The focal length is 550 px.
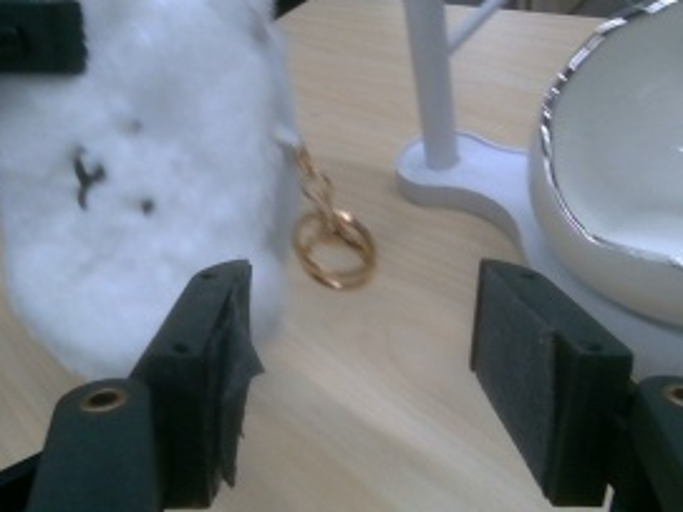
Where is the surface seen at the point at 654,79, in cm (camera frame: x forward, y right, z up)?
(24.5, 13.5, 7.7)

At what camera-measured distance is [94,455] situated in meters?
0.06

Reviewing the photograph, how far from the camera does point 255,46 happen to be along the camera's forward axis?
192 millimetres

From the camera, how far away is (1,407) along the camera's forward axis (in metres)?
0.29

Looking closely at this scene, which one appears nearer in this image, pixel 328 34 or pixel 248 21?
pixel 248 21

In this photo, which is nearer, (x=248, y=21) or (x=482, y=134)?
(x=248, y=21)

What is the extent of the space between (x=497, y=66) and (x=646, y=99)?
0.20 metres

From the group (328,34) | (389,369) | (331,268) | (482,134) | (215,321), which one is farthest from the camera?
(328,34)

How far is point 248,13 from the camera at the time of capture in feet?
0.63

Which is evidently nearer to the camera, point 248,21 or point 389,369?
point 248,21

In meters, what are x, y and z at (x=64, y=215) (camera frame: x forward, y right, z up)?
(0.190, -0.099, 0.014)

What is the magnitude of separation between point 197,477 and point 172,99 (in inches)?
5.82

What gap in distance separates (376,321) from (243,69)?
0.14 meters

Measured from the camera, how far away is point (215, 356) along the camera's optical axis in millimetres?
74

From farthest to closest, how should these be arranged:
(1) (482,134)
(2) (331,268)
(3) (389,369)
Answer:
(1) (482,134) → (2) (331,268) → (3) (389,369)

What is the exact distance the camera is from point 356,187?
1.178 ft

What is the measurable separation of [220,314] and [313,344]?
200 millimetres

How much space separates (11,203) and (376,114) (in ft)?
0.93

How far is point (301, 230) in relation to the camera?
0.34 meters

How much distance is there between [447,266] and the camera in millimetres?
296

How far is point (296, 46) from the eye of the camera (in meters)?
0.54

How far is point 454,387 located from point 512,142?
18.4 centimetres

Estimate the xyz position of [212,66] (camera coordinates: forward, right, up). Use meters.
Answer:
(0.187, -0.044, 0.065)
